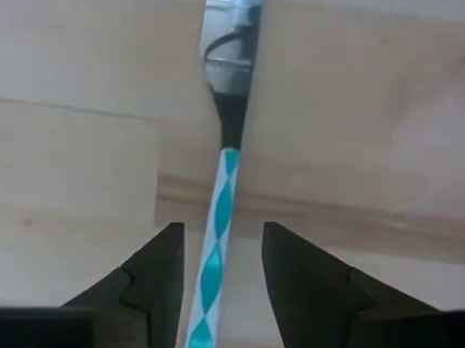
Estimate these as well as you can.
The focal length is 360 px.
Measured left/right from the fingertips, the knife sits 0.3 cm right.
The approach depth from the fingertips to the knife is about 2.8 cm.
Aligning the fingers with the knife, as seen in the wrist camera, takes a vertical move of 3.9 cm up.
